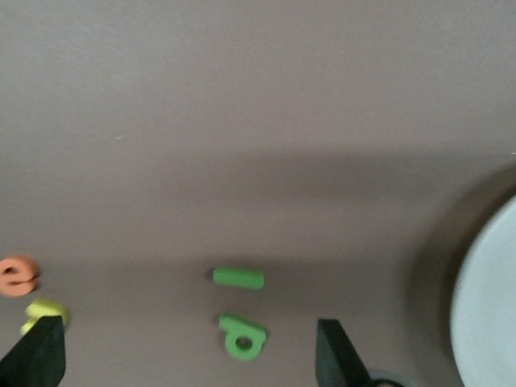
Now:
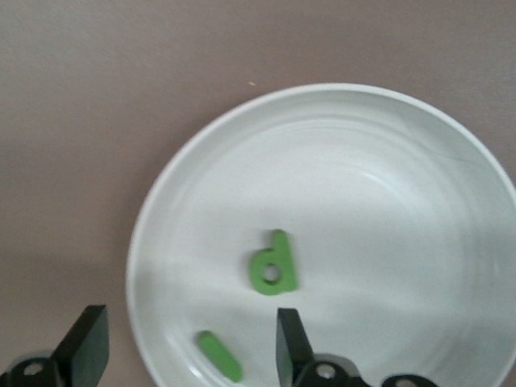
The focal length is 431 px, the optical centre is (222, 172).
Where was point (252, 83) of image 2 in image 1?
[513, 153]
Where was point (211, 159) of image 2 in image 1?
[500, 224]
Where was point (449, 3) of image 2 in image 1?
out of view
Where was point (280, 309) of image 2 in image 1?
on the gripper
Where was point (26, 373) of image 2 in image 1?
on the gripper
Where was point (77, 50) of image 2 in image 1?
[363, 151]
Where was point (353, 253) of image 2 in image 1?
out of view
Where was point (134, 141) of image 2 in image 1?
[418, 216]
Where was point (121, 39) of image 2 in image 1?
[400, 135]
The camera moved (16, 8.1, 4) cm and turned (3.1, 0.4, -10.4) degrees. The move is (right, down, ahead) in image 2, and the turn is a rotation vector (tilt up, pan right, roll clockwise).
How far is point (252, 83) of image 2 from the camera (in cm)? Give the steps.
Match in image 1: (513, 153)
Lens distortion: small
Without the rotation = (513, 153) rotated by (-3.1, -0.4, 10.4) degrees = (506, 229)
Shift in x = 506 - 252 = 254 px
Pixels from centre = 506 - 222 = 284 px
Depth = (focal length × move right - pixels from centre × move ahead) / shift = (431 × 16 - 284 × 4) / 254 = (6896 - 1136) / 254 = 5760 / 254 = 22.7 cm
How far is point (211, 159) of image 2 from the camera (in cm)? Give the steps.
Match in image 1: (500, 224)
Lens distortion: small
Without the rotation = (500, 224) rotated by (-3.1, -0.4, 10.4) degrees = (483, 297)
Shift in x = 483 - 211 = 272 px
Pixels from centre = 483 - 222 = 261 px
Depth = (focal length × move right - pixels from centre × move ahead) / shift = (431 × 16 - 261 × 4) / 272 = (6896 - 1044) / 272 = 5852 / 272 = 21.5 cm
